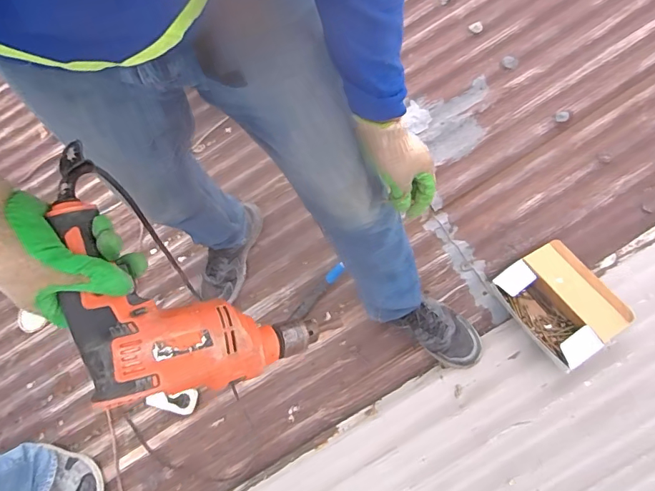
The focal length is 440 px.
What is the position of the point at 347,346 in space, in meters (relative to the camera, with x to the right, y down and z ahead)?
(0.052, 0.246, 1.108)

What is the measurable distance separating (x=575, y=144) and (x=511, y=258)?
1.186 feet

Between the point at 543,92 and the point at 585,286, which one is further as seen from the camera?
the point at 543,92

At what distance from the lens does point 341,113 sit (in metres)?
0.55

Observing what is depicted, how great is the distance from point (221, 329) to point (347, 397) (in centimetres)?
69.7

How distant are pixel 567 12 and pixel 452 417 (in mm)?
1168

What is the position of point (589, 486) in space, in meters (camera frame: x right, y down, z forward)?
(0.513, 0.468, 0.882)

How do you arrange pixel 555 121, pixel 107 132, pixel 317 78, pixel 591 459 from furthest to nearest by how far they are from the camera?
pixel 555 121 → pixel 591 459 → pixel 107 132 → pixel 317 78

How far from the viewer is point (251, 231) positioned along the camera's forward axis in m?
1.25

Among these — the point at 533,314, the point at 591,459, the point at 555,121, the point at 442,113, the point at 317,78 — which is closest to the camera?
the point at 317,78

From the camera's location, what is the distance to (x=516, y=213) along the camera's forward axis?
109.9cm

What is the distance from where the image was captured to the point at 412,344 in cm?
107.7

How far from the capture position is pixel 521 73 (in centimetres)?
119.6

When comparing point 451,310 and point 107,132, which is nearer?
point 107,132

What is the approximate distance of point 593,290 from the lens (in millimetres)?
925

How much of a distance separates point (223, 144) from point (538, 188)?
0.95 meters

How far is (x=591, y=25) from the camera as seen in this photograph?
1185 millimetres

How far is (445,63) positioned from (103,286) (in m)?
1.21

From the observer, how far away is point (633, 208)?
0.99m

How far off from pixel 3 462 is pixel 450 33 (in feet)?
5.33

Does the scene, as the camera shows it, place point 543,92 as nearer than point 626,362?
No

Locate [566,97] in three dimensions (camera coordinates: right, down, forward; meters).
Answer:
(0.650, -0.403, 1.150)

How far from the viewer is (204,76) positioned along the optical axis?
1.599ft
